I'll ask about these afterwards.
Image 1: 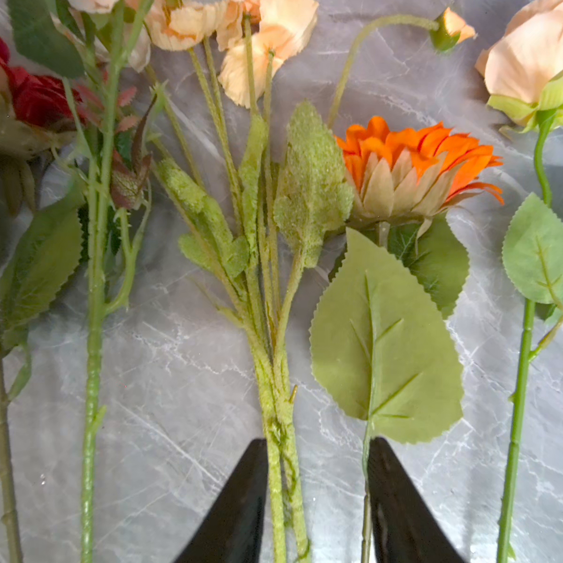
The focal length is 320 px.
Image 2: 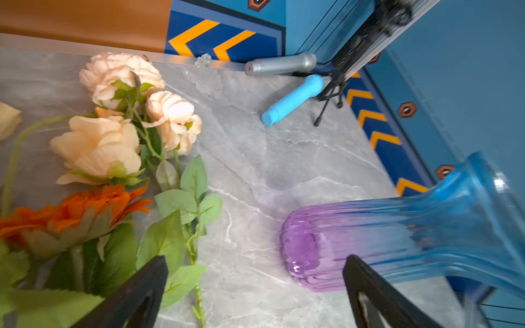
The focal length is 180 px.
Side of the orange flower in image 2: left.
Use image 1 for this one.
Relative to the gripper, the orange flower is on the right.
